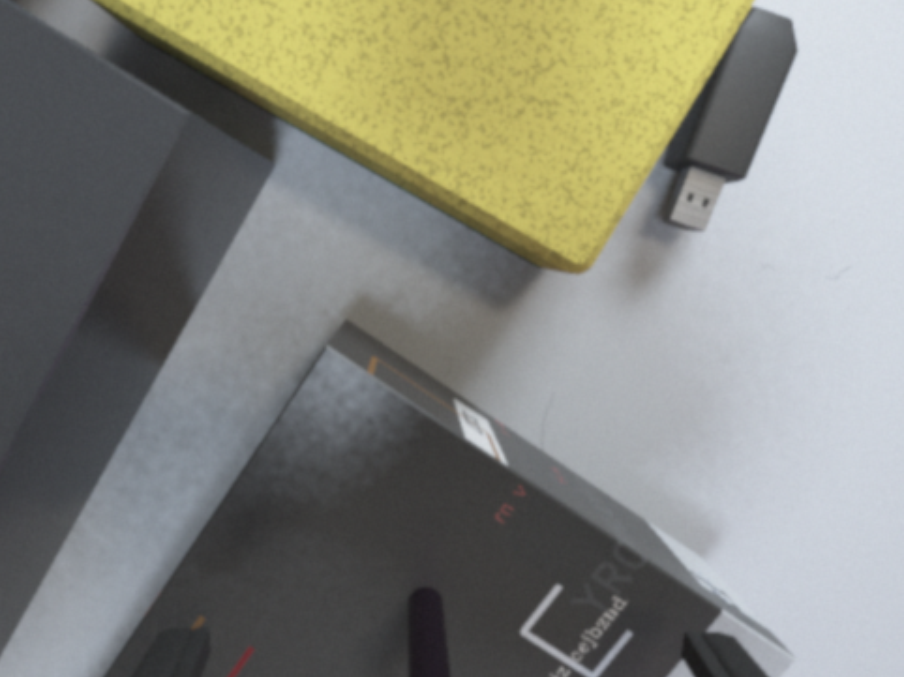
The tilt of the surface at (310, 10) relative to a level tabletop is 0°.
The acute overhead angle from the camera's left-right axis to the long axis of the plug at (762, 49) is 71°.
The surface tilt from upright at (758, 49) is 90°.
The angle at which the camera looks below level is 80°.
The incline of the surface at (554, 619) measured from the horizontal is 0°.
